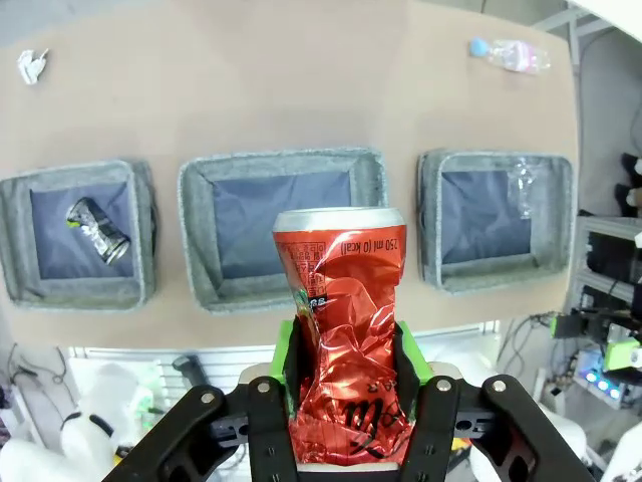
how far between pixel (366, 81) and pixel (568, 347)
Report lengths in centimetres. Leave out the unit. 214.3
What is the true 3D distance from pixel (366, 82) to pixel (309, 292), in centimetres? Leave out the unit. 50.9
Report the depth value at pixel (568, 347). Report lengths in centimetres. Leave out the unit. 184.3
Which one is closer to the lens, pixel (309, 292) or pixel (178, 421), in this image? pixel (178, 421)
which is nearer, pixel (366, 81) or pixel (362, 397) pixel (362, 397)
